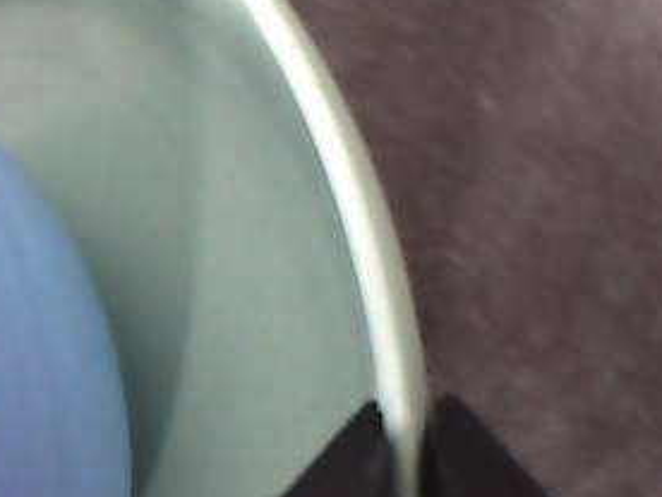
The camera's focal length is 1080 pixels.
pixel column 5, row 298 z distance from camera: 12.4 centimetres
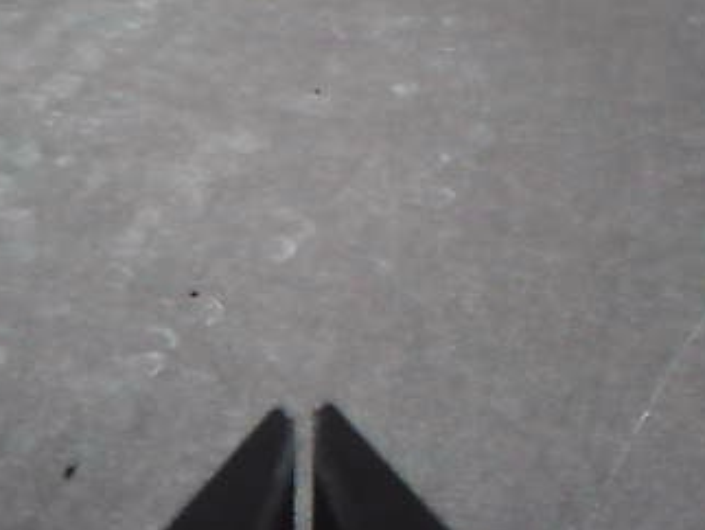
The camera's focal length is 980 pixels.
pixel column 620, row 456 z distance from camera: 28.7 centimetres
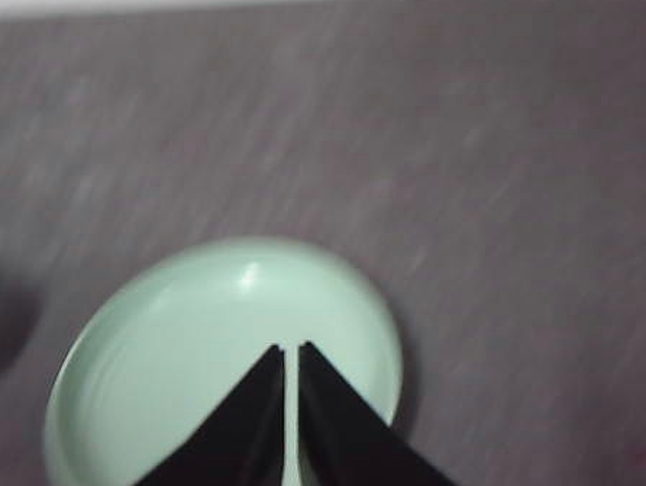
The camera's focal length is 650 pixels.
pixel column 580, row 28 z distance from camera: 60.3 centimetres
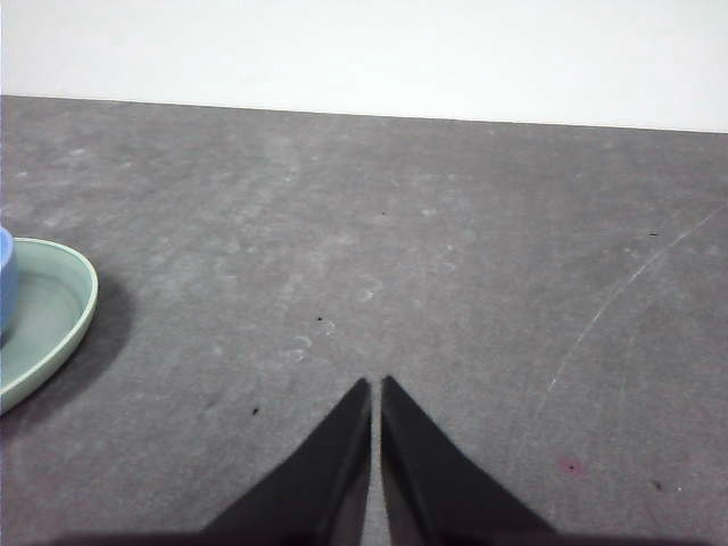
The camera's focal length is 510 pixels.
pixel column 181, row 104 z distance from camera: 75.1 centimetres
